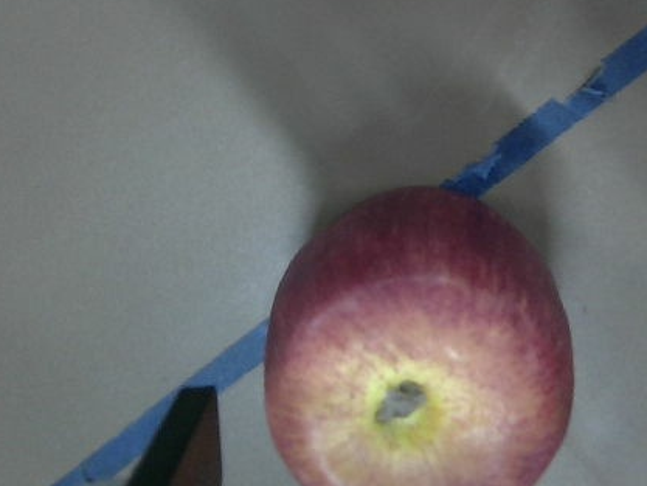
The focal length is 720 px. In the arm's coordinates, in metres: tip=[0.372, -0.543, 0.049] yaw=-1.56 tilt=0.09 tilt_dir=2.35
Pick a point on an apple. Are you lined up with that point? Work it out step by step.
Apple: at (419, 362)
Spot straight below the gripper: (433, 398)
Error right in the picture ~ -0.003 m
Error up in the picture ~ 0.013 m
Picture right, in the arm's axes = (cos(yaw), sin(yaw)) = (cos(-1.56), sin(-1.56)) = (0.011, -1.000)
Picture up, in the arm's axes = (-sin(yaw), cos(yaw)) = (1.000, 0.011)
Move = error right * picture right + error up * picture up = -0.003 * (0.011, -1.000) + 0.013 * (1.000, 0.011) = (0.013, 0.003) m
New position = tip + move = (0.372, -0.543) + (0.013, 0.003) = (0.385, -0.540) m
Distance to move = sqrt(0.013**2 + 0.003**2) = 0.013 m
Lined up (within 0.02 m)? 0.013 < 0.02, so yes
